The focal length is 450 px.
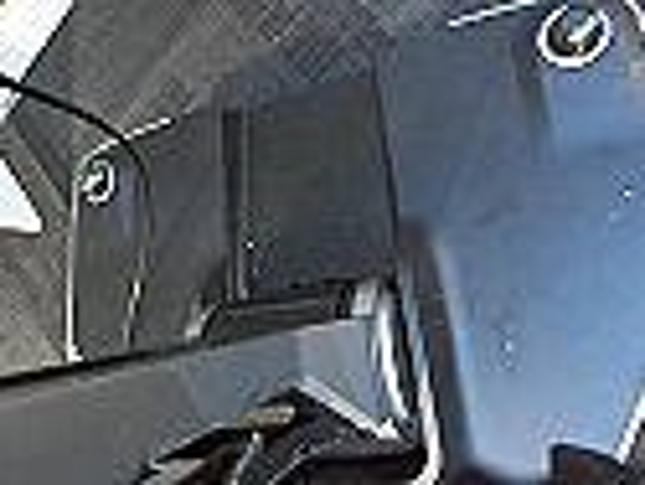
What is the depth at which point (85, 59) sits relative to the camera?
98.7 centimetres

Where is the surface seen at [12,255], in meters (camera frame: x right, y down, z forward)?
(-0.677, 0.028, 0.989)

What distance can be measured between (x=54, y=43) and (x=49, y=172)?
303 mm

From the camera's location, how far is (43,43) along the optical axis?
3.153 feet

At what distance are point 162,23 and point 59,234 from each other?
488 mm

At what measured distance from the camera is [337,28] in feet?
2.60

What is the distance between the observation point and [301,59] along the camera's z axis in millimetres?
808

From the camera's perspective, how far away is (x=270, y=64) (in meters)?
0.83

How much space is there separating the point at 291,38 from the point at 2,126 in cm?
64.7

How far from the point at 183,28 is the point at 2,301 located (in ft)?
2.35

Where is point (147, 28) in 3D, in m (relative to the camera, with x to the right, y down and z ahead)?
(-0.360, -0.441, 0.932)

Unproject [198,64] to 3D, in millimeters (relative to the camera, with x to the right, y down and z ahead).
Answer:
(-242, -349, 888)

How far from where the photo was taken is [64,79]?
39.64 inches

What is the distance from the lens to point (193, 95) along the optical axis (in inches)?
34.93

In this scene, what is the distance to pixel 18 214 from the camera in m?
0.88

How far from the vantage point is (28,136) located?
99.1 centimetres
